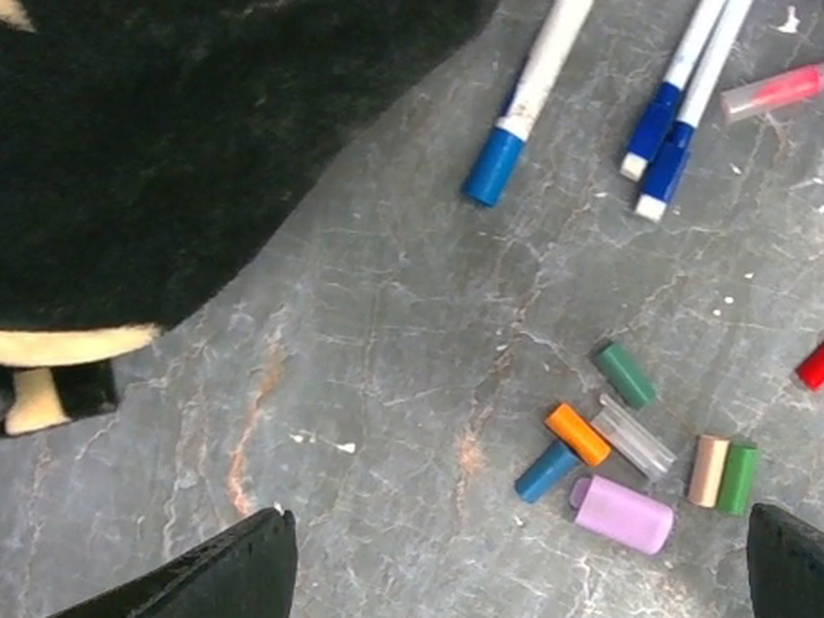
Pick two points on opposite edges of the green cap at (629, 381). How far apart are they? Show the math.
Actual span ≈ 3.1 cm
Opposite edges: (604, 347), (646, 403)
Apparent span = √((646 - 604)² + (403 - 347)²) = 70 px
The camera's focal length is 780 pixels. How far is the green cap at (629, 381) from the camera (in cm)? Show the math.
Distance from the camera = focal length × actual span / apparent span = 780 × 3.1 / 70 = 34.5 cm
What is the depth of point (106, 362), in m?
0.36
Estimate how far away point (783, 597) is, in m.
0.13
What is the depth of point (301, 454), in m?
0.36
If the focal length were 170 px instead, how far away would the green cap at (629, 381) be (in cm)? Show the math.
Distance from the camera = focal length × actual span / apparent span = 170 × 3.1 / 70 = 7.5 cm
